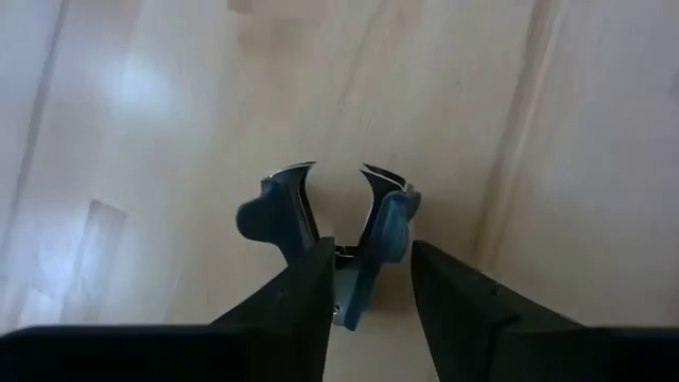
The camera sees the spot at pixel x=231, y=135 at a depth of 166 mm.
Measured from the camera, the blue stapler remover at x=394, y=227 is 107 mm away.
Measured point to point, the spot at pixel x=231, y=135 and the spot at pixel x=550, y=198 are 142 mm apart.
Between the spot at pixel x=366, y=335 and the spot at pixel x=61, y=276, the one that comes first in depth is the spot at pixel x=366, y=335.
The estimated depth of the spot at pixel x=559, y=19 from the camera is 137 mm.
